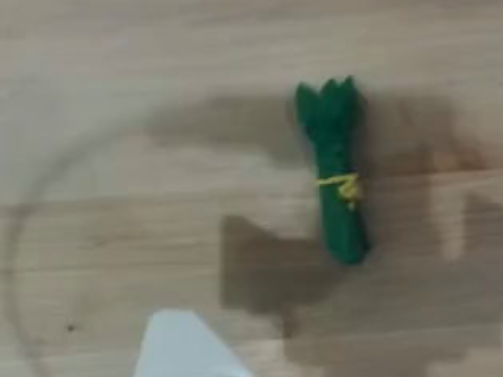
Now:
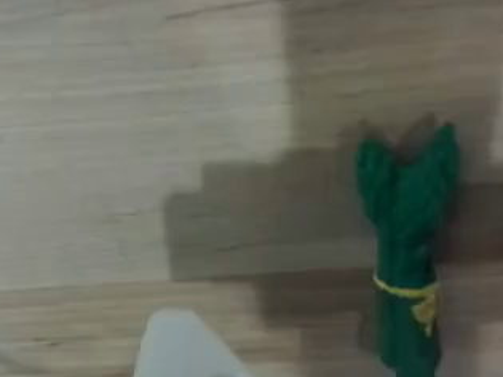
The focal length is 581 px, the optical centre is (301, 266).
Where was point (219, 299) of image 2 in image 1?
[215, 208]
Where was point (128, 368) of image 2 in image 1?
[151, 265]
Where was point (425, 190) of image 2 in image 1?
[336, 107]
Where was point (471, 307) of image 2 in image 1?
[388, 217]
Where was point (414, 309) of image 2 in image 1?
[339, 189]
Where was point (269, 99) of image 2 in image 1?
[246, 70]
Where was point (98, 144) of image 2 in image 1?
[147, 98]
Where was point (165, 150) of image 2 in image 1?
[185, 101]
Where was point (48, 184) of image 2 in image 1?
[115, 124]
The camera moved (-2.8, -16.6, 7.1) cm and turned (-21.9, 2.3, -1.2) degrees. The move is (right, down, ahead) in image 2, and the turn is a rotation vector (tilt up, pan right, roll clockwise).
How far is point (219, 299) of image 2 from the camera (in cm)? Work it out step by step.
Match in image 1: (215, 208)
Lens distortion: small
Corrected for the turn = (215, 208) rotated by (21.9, -2.3, 1.2) degrees = (182, -42)
Shift in y = -42 - 299 = -341 px
Pixels from centre = -42 - 266 = -308 px
Depth = (focal length * move down - pixels from centre * move ahead) / shift = (581 * (-16.6) - (-308) * 7.1) / (-341) = (-9644.6 - (-2186.8)) / (-341) = -7457.8 / (-341) = 21.9 cm
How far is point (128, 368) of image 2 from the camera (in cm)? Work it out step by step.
Match in image 1: (151, 265)
Lens distortion: small
Corrected for the turn = (151, 265) rotated by (21.9, -2.3, 1.2) degrees = (115, 26)
Shift in y = 26 - 368 = -342 px
Pixels from centre = 26 - 266 = -240 px
Depth = (focal length * move down - pixels from centre * move ahead) / shift = (581 * (-16.6) - (-240) * 7.1) / (-342) = (-9644.6 - (-1704)) / (-342) = -7940.6 / (-342) = 23.2 cm
